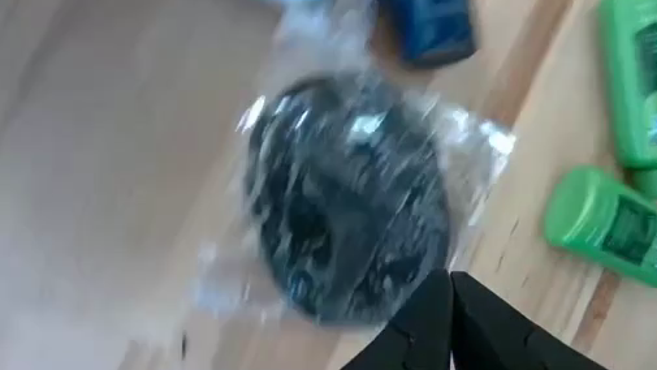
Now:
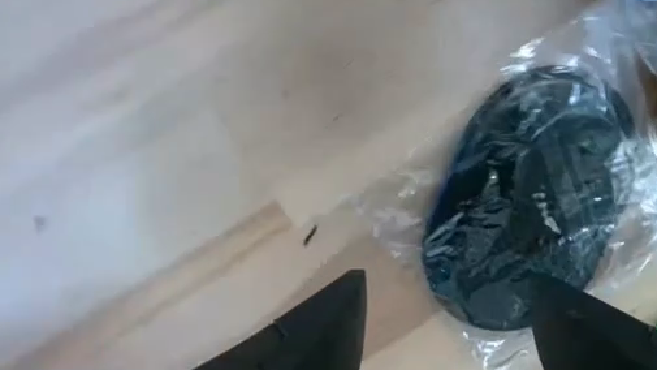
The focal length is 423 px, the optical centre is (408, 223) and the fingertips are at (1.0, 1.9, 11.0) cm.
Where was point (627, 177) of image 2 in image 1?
[420, 131]
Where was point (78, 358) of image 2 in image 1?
out of view
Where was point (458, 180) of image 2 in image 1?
[268, 227]
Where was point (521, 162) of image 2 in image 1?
[310, 179]
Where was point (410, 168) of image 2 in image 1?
[234, 238]
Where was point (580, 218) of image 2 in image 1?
[398, 189]
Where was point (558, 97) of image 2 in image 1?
[308, 105]
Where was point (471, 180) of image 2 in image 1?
[279, 219]
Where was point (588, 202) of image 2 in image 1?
[395, 172]
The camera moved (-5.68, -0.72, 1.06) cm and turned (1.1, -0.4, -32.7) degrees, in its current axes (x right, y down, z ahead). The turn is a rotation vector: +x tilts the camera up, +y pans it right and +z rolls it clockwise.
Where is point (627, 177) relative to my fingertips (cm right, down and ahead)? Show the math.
Match in image 1: (420, 131)
Lens distortion: small
Without the rotation = (420, 131) rotated by (-1.1, 0.4, 32.7) degrees = (468, 161)
Shift in x = 468 − 627 = -159 px
Pixels from centre = 468 − 408 = 60 px
Depth = (focal length × move right − pixels from centre × move ahead) ÷ shift = (423 × (-5.68) − 60 × 1.06) ÷ (-159) = (-2402.64 − 63.6) ÷ (-159) = -2466.24 ÷ (-159) = 15.5 cm
Right of the camera = (x − centre x) × depth ÷ focal length = (627 − 408) × 15.5 ÷ 423 = 8.0 cm
Down from the camera = (y − centre y) × depth ÷ focal length = (177 − 223) × 15.5 ÷ 423 = -1.7 cm
From the fingertips = (right, down, depth) − fingertips = (8.0, -1.7, 15.5) − (1.0, 1.9, 11.0) = (7.0, -3.6, 4.5) cm
Between the fingers? no
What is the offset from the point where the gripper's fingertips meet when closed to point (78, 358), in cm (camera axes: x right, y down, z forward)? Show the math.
Match in image 1: out of view, so can't triangulate
Estimated depth ≈ 12.5 cm
Right of the camera ≈ -9.9 cm
Down from the camera ≈ 4.1 cm
From the fingertips = (right, down, depth) − fingertips = (-9.9, 4.1, 12.5) − (1.0, 1.9, 11.0) = (-10.9, 2.2, 1.5) cm
Between the fingers? no
